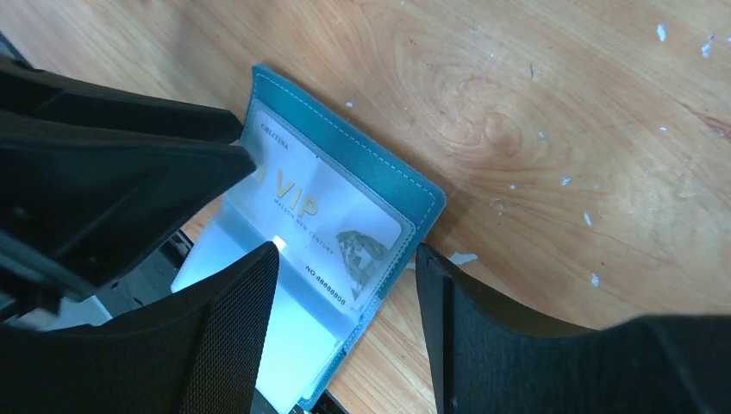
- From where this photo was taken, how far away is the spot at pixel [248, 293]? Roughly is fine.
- 109 mm
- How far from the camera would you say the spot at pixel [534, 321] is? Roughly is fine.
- 72 mm
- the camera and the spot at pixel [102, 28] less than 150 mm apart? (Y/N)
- N
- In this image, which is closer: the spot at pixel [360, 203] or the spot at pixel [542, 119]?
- the spot at pixel [542, 119]
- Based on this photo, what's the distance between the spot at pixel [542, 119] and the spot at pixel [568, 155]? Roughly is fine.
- 14 mm
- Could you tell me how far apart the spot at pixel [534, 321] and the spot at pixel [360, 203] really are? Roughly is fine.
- 90 mm
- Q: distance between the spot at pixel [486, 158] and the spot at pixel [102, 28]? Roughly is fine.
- 242 mm
